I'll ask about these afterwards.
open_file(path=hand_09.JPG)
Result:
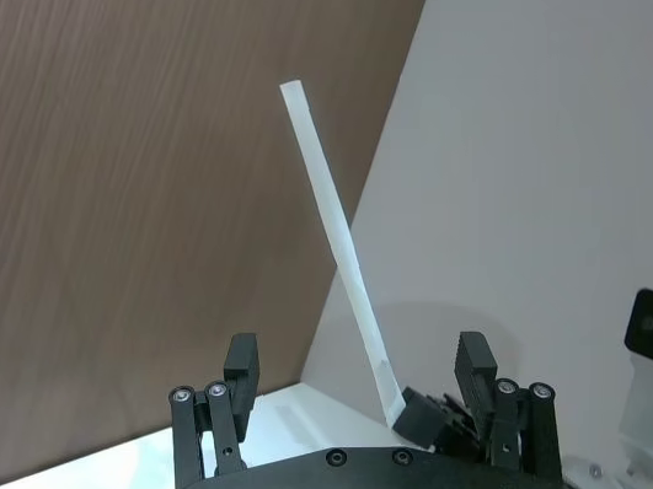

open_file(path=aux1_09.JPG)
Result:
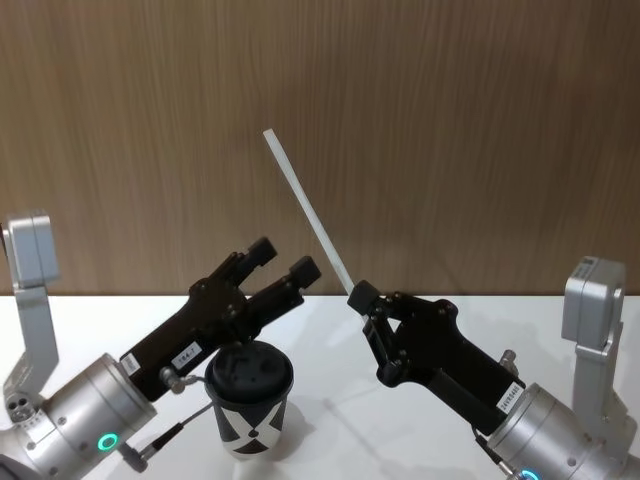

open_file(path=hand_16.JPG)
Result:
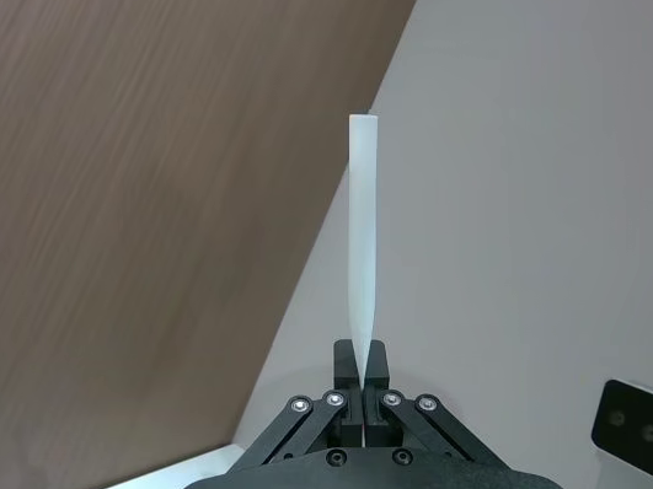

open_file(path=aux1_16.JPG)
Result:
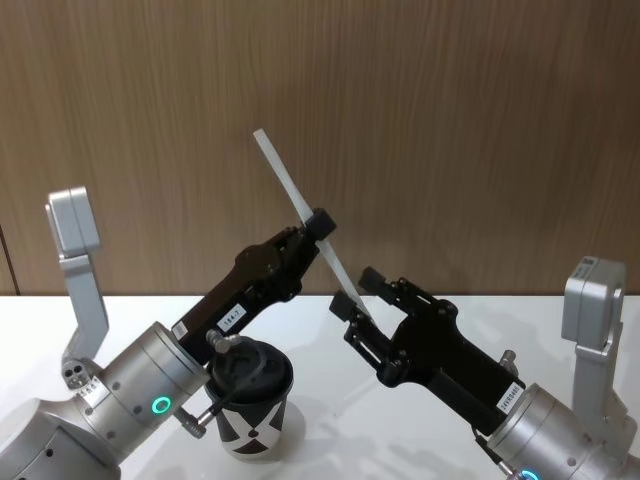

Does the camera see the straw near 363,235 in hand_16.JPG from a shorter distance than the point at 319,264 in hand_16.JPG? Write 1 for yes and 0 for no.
1
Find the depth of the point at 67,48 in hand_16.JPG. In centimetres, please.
35 centimeters.
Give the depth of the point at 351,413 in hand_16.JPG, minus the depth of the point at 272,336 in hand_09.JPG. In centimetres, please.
-59 centimeters.
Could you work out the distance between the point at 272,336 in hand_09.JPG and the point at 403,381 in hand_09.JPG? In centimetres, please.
23 centimeters.
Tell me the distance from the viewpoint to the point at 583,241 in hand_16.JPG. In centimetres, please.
65 centimeters.
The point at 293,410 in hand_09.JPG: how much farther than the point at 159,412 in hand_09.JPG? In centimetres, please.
18 centimeters.
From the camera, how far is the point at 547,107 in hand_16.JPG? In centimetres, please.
69 centimeters.
